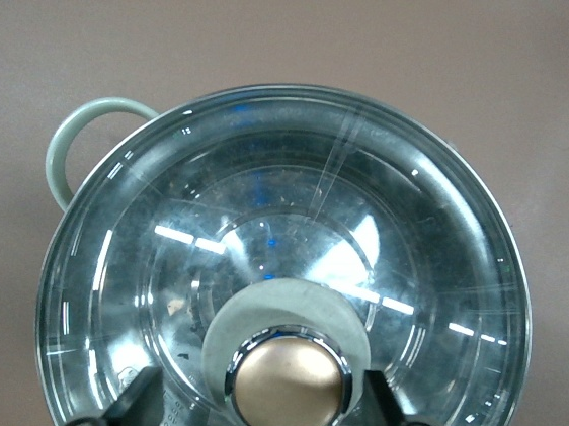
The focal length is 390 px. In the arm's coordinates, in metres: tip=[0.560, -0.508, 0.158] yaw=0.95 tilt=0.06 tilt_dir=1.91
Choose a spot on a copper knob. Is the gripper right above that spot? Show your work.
Copper knob: at (290, 385)
Spot straight below the gripper: (263, 395)
Offset right in the picture ≈ 0.010 m
Offset up in the picture ≈ 0.017 m
Picture right, in the arm's axes = (cos(yaw), sin(yaw)) = (cos(0.95), sin(0.95)) = (0.582, 0.813)
Picture up, in the arm's axes = (-sin(yaw), cos(yaw)) = (-0.813, 0.582)
Move = offset right × picture right + offset up × picture up = 0.010 × (0.582, 0.813) + 0.017 × (-0.813, 0.582) = (-0.008, 0.018) m
Goal = tip + move = (0.560, -0.508) + (-0.008, 0.018) = (0.552, -0.490) m
Length of the move = √((-0.008)² + 0.018²) = 0.01970 m
Lined up (within 0.02 m)? 0.01970 < 0.02, so yes
